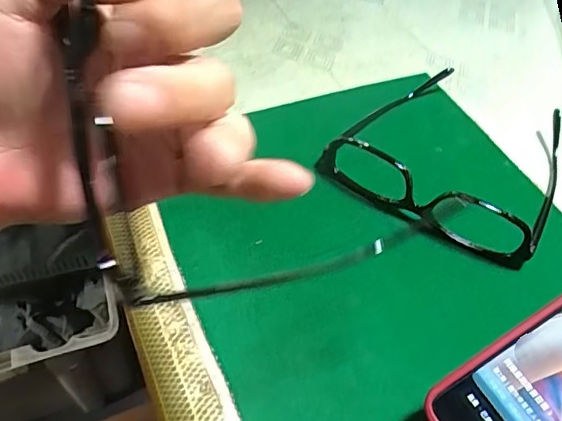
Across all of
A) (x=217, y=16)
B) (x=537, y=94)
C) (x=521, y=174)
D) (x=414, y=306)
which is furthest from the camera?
(x=537, y=94)

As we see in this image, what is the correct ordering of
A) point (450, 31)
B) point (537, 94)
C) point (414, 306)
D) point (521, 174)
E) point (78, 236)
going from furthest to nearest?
point (78, 236), point (450, 31), point (537, 94), point (521, 174), point (414, 306)

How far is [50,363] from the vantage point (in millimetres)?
777

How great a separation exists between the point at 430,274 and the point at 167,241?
0.539 feet

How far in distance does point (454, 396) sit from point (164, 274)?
164mm

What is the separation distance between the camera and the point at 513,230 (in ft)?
1.03

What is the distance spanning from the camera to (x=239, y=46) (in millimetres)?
448

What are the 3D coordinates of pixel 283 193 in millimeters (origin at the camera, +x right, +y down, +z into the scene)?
(1, -6, 172)

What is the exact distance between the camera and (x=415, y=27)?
49.5 centimetres

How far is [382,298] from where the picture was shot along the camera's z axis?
296mm

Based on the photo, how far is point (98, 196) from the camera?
180 mm

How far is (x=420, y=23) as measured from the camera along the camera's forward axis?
0.50 m

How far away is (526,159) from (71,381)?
2.575ft

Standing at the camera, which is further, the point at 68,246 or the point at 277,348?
the point at 68,246

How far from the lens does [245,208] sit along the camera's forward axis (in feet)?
1.05

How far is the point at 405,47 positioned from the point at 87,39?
37.7 cm

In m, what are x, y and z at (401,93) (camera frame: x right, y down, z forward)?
(0.099, -0.096, 0.415)

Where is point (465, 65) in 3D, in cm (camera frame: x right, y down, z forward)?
(16.7, -13.1, 45.9)

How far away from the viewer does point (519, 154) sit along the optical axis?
1.255 ft

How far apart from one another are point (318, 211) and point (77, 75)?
0.20 m

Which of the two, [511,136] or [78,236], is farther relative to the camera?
[78,236]

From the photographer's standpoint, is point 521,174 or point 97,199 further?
point 521,174

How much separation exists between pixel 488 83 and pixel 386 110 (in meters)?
0.11
